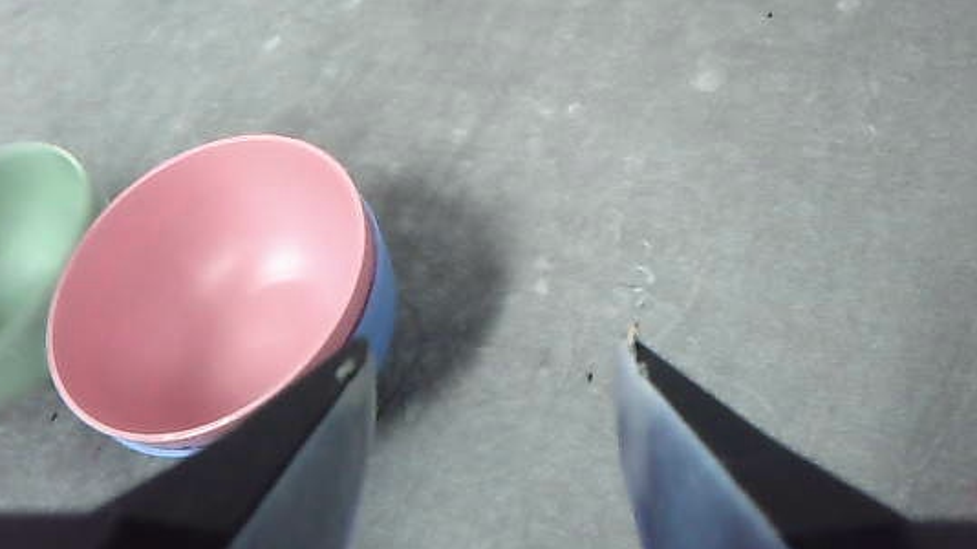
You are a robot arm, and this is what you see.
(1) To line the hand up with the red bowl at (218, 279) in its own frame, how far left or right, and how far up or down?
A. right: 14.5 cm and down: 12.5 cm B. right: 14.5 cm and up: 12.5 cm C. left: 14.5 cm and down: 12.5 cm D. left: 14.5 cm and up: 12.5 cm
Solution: C
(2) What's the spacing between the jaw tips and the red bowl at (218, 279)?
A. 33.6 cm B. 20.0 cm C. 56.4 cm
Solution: A
